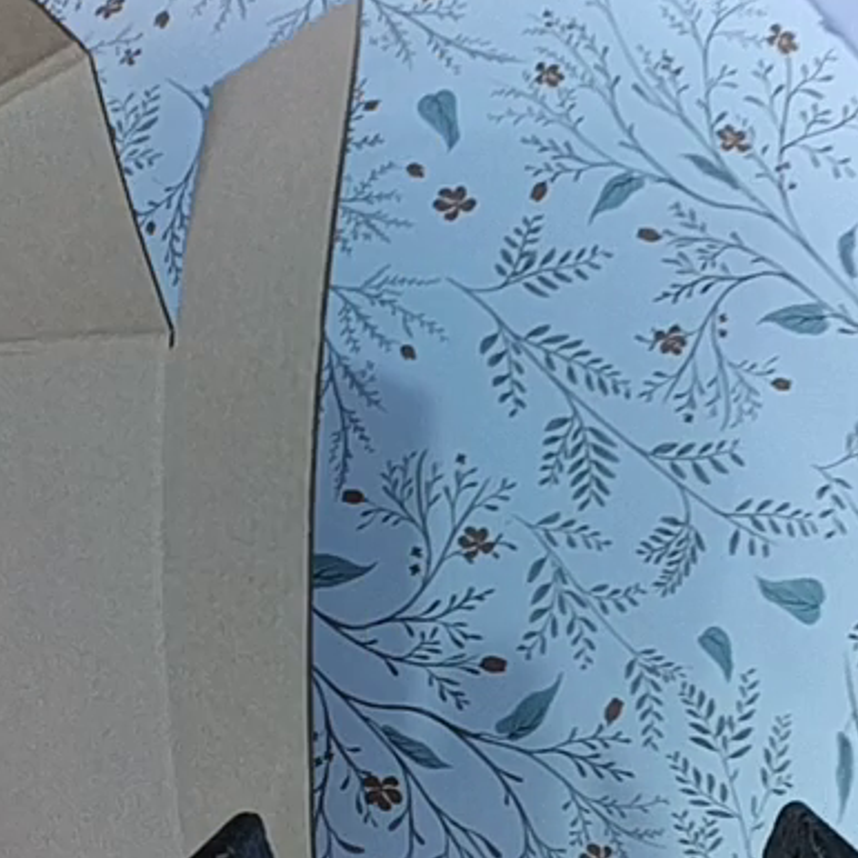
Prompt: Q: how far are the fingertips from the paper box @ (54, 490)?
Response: Distance is 18.6 centimetres.

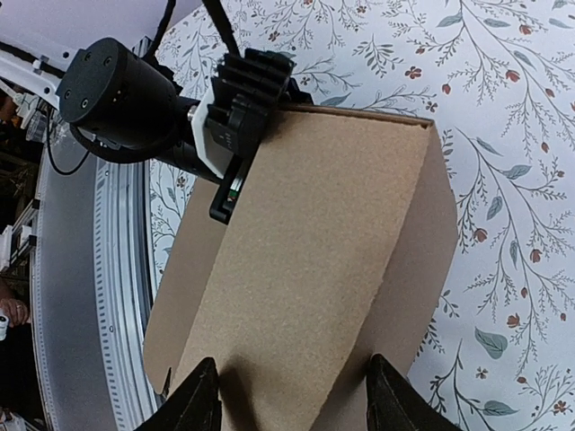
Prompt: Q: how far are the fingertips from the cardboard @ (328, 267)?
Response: Distance is 3.8 centimetres.

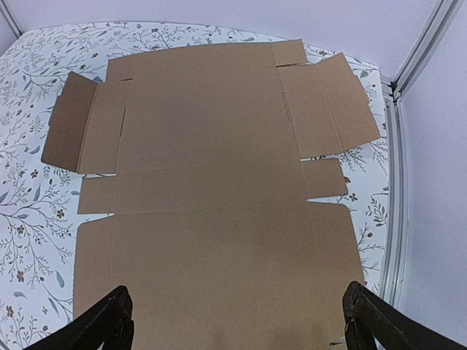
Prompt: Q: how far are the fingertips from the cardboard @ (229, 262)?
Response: Distance is 18.8 centimetres.

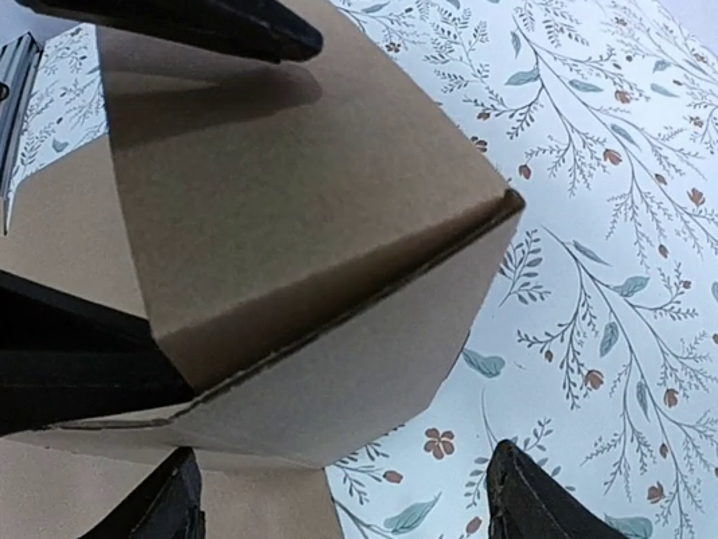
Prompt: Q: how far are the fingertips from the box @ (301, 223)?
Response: Distance is 6.1 centimetres.

